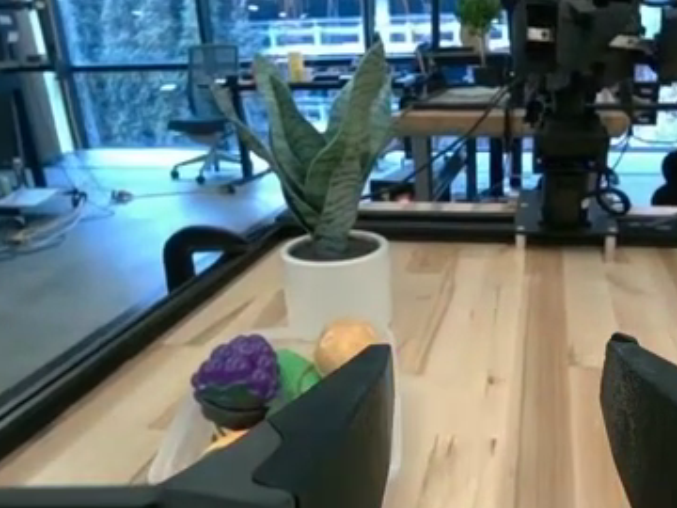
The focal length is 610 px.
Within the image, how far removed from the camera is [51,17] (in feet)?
15.270

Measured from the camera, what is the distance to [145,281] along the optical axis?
306.2cm

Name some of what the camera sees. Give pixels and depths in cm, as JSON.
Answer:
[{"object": "tub", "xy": [177, 441], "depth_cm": 33.8}]

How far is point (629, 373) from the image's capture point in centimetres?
8.6

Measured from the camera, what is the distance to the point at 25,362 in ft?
7.835

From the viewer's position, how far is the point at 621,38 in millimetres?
516

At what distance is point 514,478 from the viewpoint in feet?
1.135

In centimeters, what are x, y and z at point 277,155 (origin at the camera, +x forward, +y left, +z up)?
(53.2, 4.9, 8.3)

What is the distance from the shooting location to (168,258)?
74.3cm

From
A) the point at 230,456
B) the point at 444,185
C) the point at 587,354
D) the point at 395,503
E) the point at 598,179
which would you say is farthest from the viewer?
the point at 444,185

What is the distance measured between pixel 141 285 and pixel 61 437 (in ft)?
8.758

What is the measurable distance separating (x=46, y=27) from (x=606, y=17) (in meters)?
4.673

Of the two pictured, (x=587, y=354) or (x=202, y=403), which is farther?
(x=587, y=354)

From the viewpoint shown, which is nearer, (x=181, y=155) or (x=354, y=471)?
(x=354, y=471)

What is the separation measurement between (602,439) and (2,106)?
14.245 ft

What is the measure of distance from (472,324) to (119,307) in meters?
2.491

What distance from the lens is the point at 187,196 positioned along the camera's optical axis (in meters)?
4.593

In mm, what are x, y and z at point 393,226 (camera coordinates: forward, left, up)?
(790, -74, 35)
